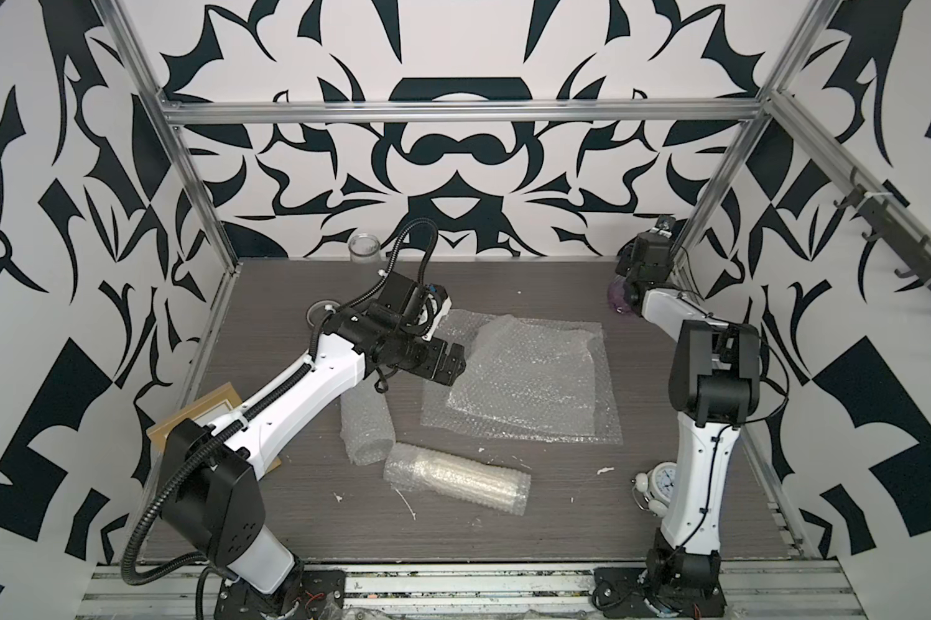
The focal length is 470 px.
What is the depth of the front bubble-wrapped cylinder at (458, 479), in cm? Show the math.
Edges: (453, 502), (463, 456)
Real span ≈ 8.0 cm
Span in pixels = √((463 - 453)² + (502 - 456)²) = 47 px
Distance = focal length · real span / span in pixels = 470 · 8.0 / 47 = 80.0 cm
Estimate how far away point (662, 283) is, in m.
0.851
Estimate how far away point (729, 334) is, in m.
0.651
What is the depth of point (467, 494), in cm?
81.2
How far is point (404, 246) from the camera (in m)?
1.231
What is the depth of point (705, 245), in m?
1.165
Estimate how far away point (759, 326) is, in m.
0.964
